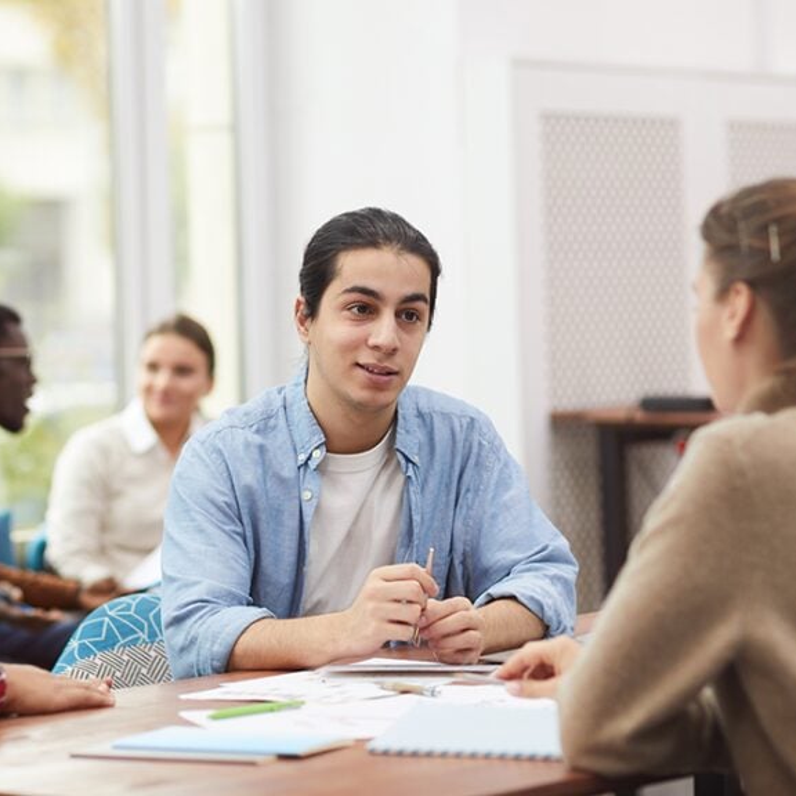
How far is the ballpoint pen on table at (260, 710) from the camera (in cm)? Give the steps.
Endpoints: (207, 716), (302, 702)
Actual span: about 11.3 cm
Apparent span = sqrt((302 - 207)^2 + (716 - 702)^2) = 96 px
Focal length: about 1920 px
Depth = focal length * actual span / apparent span = 1920 * 11.3 / 96 = 226.0 cm
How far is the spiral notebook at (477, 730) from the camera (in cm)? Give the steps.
Endpoints: (368, 743), (562, 750)
Actual span: about 20.9 cm
Apparent span = sqrt((562 - 368)^2 + (750 - 743)^2) = 194 px
Depth = focal length * actual span / apparent span = 1920 * 20.9 / 194 = 206.8 cm
